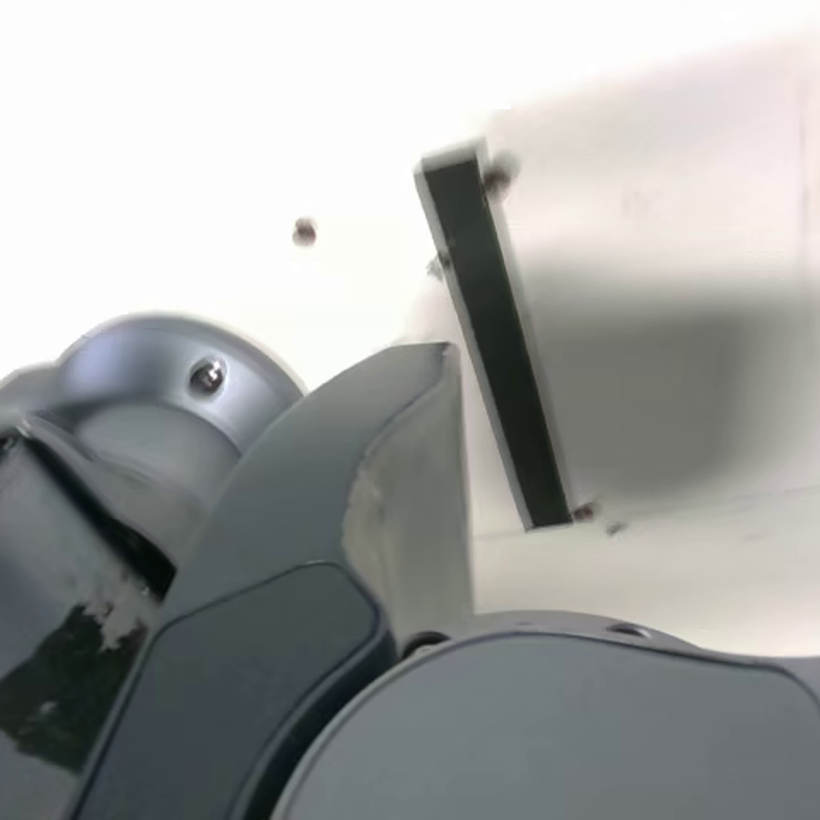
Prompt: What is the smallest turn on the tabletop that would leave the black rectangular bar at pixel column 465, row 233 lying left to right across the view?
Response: 72°

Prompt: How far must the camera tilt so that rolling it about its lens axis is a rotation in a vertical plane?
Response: 56°

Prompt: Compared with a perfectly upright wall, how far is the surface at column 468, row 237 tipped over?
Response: 90°

